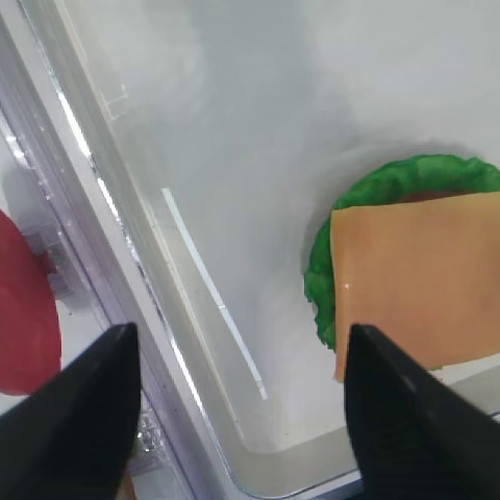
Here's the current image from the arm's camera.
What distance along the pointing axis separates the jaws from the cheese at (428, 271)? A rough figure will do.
Approximately 10 cm.
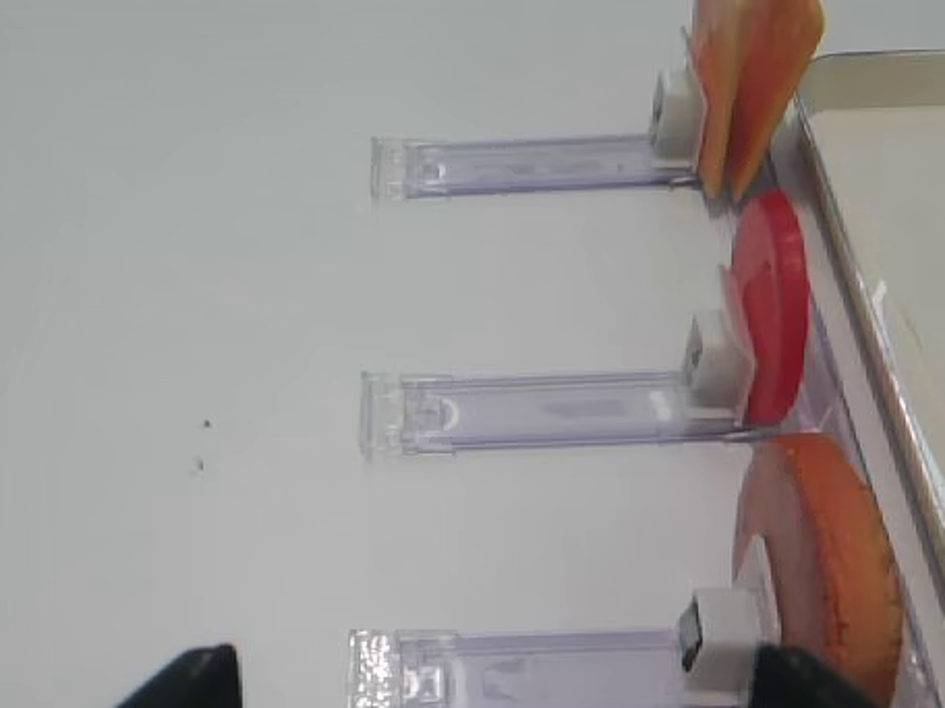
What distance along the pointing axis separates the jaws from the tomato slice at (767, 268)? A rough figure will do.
Approximately 24 cm.
